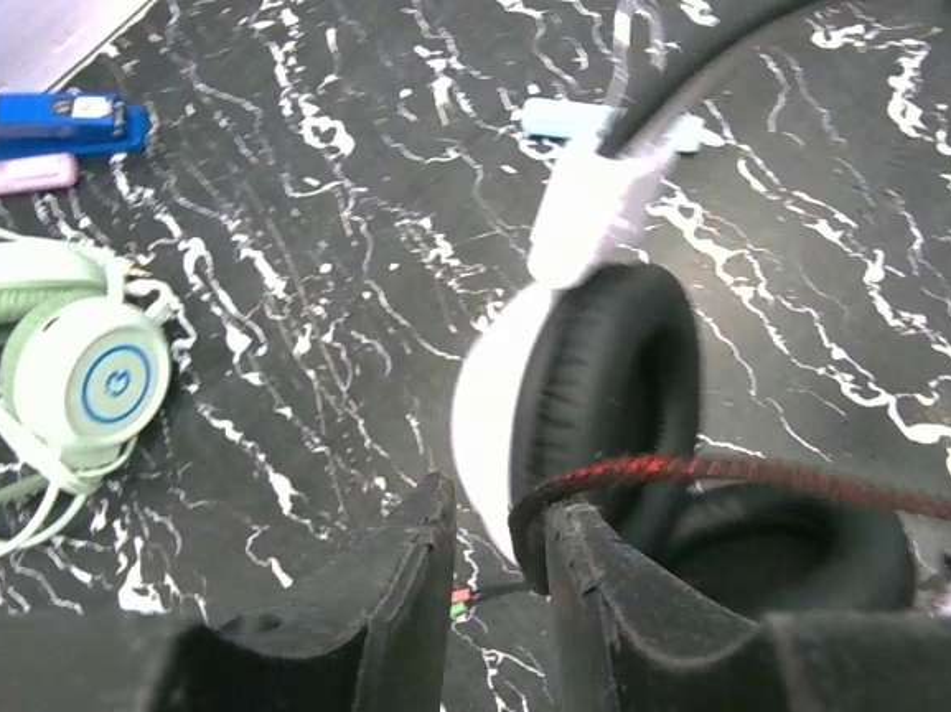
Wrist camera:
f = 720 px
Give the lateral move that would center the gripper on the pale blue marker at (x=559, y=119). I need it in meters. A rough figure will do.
right by 0.04
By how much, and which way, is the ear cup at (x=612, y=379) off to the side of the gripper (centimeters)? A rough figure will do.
right by 3
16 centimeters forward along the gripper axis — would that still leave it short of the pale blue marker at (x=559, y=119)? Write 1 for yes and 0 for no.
1
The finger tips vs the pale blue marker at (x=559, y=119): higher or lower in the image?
lower
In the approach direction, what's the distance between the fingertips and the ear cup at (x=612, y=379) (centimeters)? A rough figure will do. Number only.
4
